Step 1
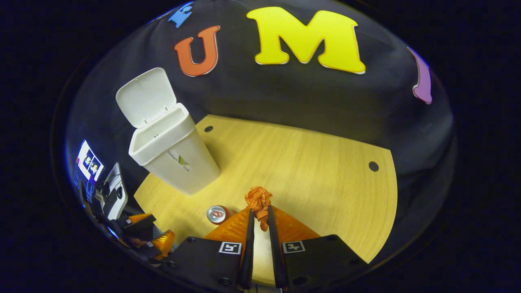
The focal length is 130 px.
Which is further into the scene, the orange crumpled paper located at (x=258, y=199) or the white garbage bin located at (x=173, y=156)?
white garbage bin
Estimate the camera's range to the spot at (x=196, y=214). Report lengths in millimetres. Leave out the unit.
351
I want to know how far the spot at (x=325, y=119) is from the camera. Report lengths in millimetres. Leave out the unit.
440
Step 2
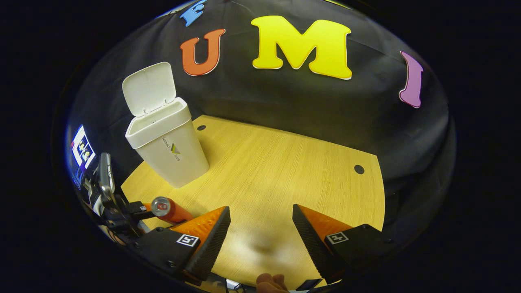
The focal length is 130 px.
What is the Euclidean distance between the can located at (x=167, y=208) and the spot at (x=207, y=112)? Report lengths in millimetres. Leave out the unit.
628
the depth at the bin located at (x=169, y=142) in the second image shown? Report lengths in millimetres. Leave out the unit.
275
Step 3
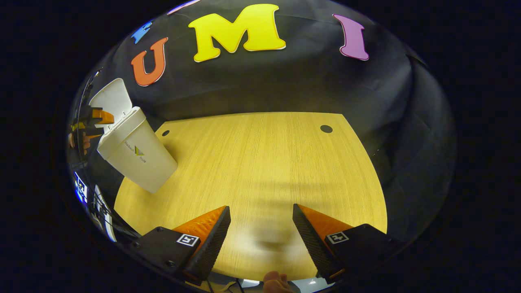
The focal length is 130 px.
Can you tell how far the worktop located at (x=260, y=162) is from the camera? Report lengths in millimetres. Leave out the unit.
395
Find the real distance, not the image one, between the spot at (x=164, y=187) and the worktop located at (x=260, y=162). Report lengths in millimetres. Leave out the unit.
358
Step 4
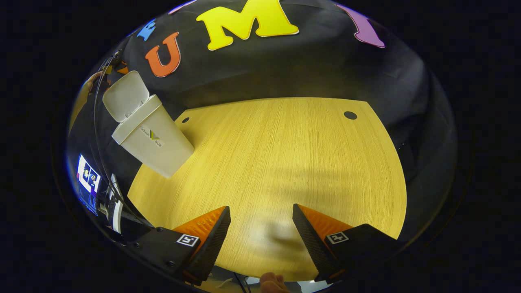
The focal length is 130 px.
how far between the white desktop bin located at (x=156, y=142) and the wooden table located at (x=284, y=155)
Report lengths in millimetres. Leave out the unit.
392
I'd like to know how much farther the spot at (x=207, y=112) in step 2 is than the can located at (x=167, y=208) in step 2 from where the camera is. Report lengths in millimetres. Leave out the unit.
483
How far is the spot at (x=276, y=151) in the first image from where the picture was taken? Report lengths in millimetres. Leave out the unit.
489
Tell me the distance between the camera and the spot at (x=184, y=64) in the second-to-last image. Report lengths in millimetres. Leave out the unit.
356
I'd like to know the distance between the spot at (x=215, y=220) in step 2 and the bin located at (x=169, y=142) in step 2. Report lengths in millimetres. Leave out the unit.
274
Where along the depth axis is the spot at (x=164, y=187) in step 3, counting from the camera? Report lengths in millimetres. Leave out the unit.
350
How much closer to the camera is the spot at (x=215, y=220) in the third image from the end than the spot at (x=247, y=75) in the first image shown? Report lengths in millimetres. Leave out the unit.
299
